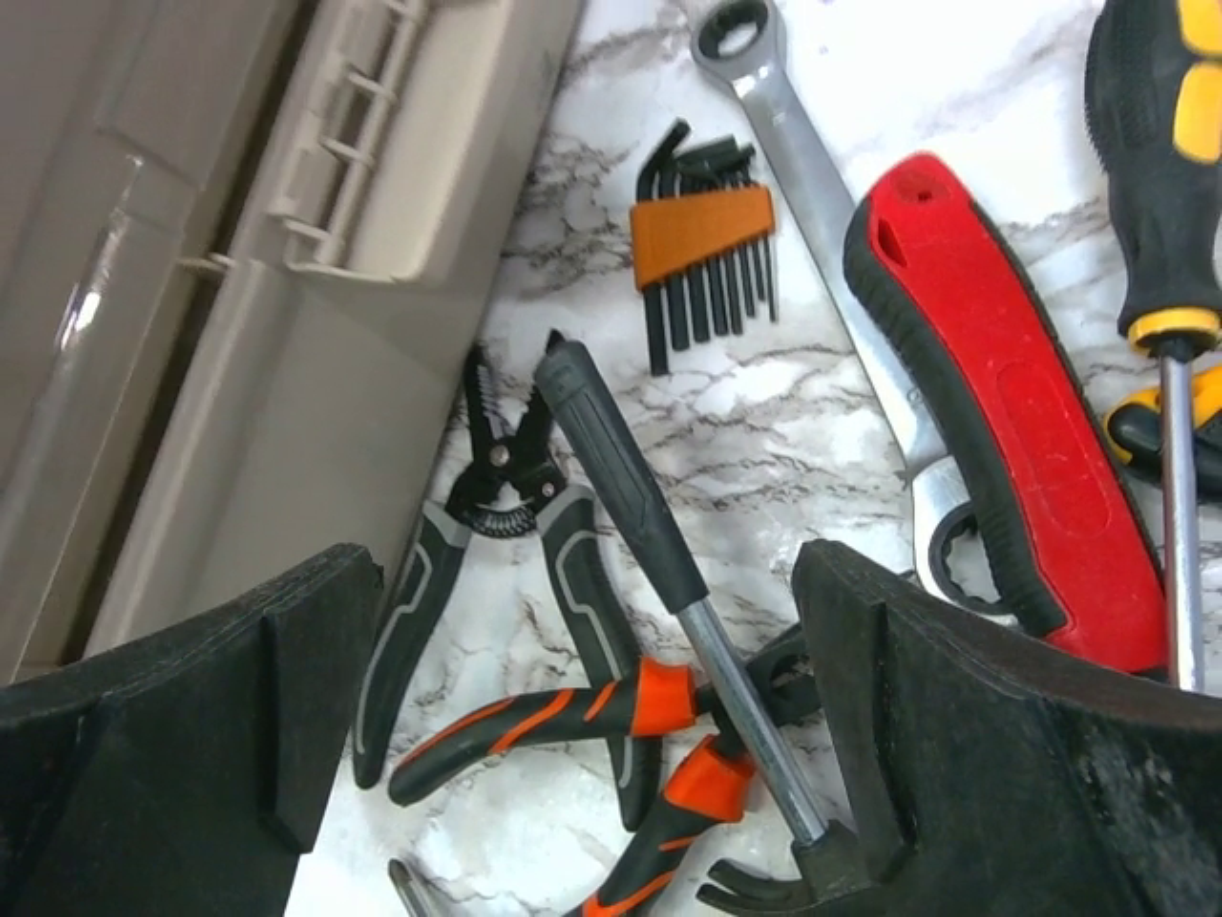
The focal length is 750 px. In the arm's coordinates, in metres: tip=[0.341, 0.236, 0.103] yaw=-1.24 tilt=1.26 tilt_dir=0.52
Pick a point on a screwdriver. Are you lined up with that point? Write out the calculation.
Screwdriver: at (1156, 48)
Where the gripper would land if lowered straight down: (700, 600)
Error right in the image ≈ 0.124 m
Error up in the image ≈ 0.118 m
Image right, in the arm's axes = (cos(yaw), sin(yaw)) = (cos(-1.24), sin(-1.24)) = (0.325, -0.946)
Image up, in the arm's axes = (-sin(yaw), cos(yaw)) = (0.946, 0.325)
Move = error right × image right + error up × image up = 0.124 × (0.325, -0.946) + 0.118 × (0.946, 0.325) = (0.152, -0.079) m
Goal = tip + move = (0.341, 0.236) + (0.152, -0.079) = (0.493, 0.157) m
Length of the move = √(0.152² + (-0.079)²) = 0.171 m
Lined up (within 0.02 m)? 0.171 ≥ 0.02, so no
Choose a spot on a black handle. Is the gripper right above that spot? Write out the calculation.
Black handle: at (569, 383)
Where the gripper would land if lowered straight down: (700, 600)
Error right in the image ≈ -0.024 m
Error up in the image ≈ 0.057 m
Image right, in the arm's axes = (cos(yaw), sin(yaw)) = (cos(-1.24), sin(-1.24)) = (0.325, -0.946)
Image up, in the arm's axes = (-sin(yaw), cos(yaw)) = (0.946, 0.325)
Move = error right × image right + error up × image up = -0.024 × (0.325, -0.946) + 0.057 × (0.946, 0.325) = (0.046, 0.041) m
Goal = tip + move = (0.341, 0.236) + (0.046, 0.041) = (0.387, 0.277) m
Length of the move = √(0.046² + 0.041²) = 0.062 m
Lined up (within 0.02 m)? 0.062 ≥ 0.02, so no
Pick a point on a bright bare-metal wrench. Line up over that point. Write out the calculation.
Bright bare-metal wrench: at (749, 71)
Where the gripper would land if lowered straight down: (700, 600)
Error right in the image ≈ 0.022 m
Error up in the image ≈ 0.178 m
Image right, in the arm's axes = (cos(yaw), sin(yaw)) = (cos(-1.24), sin(-1.24)) = (0.325, -0.946)
Image up, in the arm's axes = (-sin(yaw), cos(yaw)) = (0.946, 0.325)
Move = error right × image right + error up × image up = 0.022 × (0.325, -0.946) + 0.178 × (0.946, 0.325) = (0.176, 0.037) m
Goal = tip + move = (0.341, 0.236) + (0.176, 0.037) = (0.517, 0.273) m
Length of the move = √(0.176² + 0.037²) = 0.180 m
Lined up already (within 0.02 m)? 0.180 ≥ 0.02, so no
